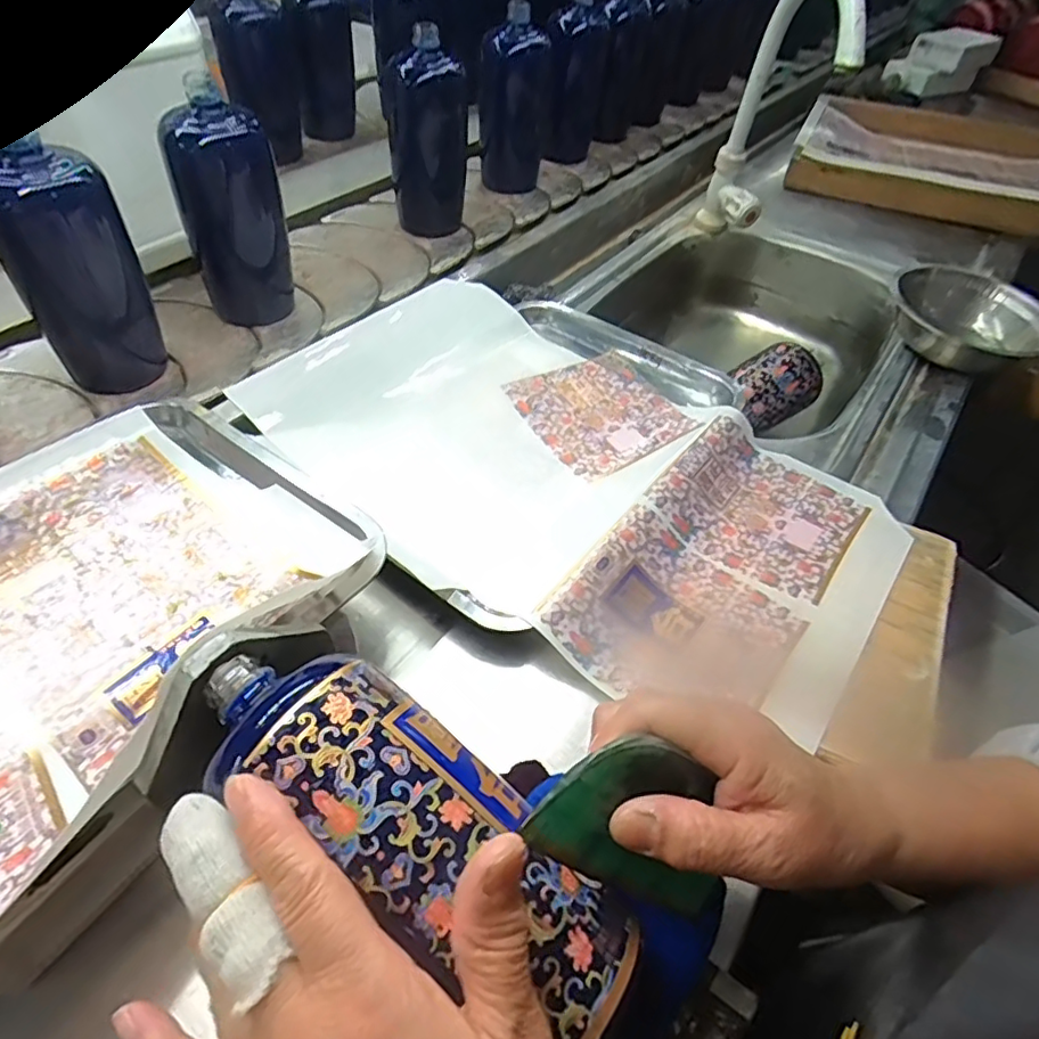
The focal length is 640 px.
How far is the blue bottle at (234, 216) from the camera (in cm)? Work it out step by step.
Edge pixels: (188, 72), (265, 327)
True size ≈ 23.3 cm
Apparent size = √((265 - 188)² + (327 - 72)²) = 266 px
Depth = focal length · true size / apparent size = 640 · 23.3 / 266 = 56.1 cm
